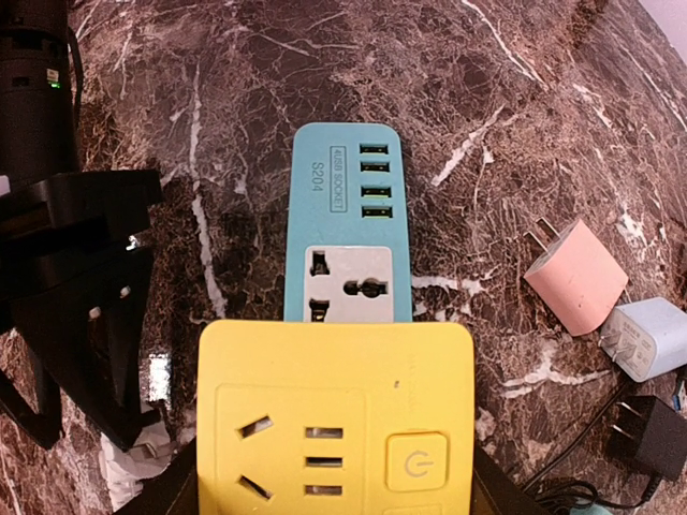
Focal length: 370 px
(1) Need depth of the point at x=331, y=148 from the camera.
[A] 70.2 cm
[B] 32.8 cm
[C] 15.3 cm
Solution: C
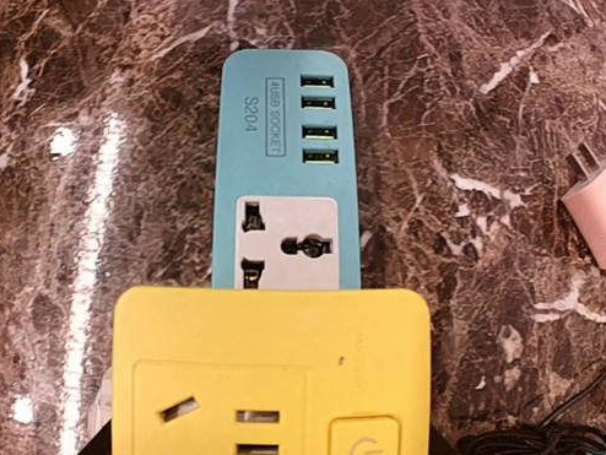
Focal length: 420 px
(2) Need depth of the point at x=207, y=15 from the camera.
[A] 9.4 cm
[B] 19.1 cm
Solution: B
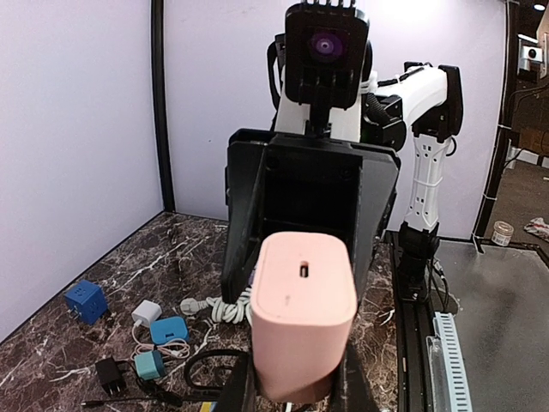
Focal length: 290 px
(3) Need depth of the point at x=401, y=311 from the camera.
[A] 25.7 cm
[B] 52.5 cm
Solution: B
